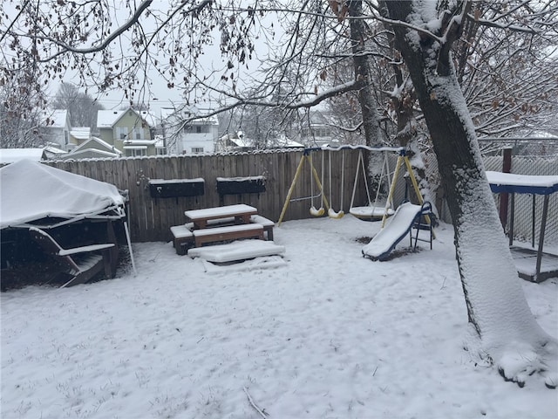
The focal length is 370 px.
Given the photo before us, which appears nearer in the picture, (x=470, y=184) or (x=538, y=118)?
(x=470, y=184)

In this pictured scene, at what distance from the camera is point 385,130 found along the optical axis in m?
11.8

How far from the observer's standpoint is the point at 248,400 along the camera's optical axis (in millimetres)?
2797

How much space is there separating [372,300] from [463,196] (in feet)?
5.92

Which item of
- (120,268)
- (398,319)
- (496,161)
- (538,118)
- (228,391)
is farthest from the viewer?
(538,118)

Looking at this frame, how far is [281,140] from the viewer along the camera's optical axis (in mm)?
22875

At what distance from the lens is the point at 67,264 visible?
543cm

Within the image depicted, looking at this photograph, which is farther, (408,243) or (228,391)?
(408,243)

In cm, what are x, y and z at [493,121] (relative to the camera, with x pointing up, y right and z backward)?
(215, 528, -919)

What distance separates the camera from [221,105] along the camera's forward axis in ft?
31.4

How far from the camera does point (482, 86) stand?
920 cm

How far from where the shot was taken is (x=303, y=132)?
1330 cm

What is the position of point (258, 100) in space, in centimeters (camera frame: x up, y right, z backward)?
(270, -51, -931)

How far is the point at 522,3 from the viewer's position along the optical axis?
152 inches

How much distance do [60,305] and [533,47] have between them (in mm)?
11067

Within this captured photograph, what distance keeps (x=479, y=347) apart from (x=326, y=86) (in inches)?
474

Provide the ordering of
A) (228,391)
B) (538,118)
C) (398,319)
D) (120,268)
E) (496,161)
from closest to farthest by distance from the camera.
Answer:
(228,391)
(398,319)
(120,268)
(496,161)
(538,118)

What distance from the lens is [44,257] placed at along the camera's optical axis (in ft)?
20.2

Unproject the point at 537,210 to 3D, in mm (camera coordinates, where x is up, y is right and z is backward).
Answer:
(-25, 4887, -7070)

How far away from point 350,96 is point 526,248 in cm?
693

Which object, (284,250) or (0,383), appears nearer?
(0,383)

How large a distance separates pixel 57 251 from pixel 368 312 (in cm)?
431

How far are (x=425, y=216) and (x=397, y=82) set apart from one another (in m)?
3.01
